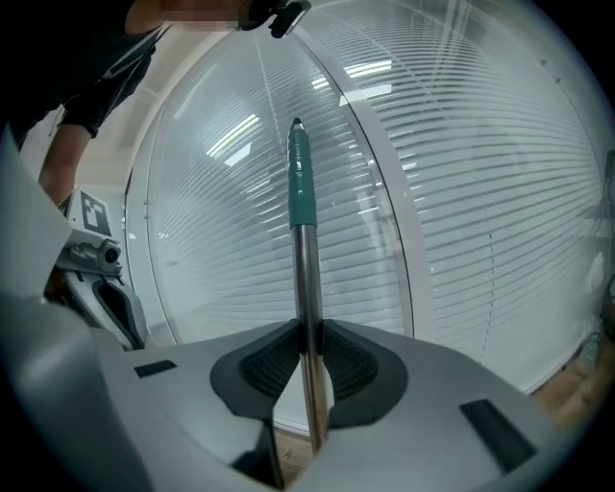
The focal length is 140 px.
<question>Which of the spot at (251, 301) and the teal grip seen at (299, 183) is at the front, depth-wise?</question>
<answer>The teal grip seen at (299, 183).</answer>
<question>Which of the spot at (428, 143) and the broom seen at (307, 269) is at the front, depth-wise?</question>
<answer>The broom seen at (307, 269).</answer>
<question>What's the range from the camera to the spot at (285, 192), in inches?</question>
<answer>10.4 inches.</answer>
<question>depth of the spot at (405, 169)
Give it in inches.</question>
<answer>7.2 inches.</answer>
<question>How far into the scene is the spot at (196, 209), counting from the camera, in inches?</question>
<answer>14.3 inches.</answer>
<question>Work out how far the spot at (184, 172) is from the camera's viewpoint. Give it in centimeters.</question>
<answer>38.4 centimeters.</answer>
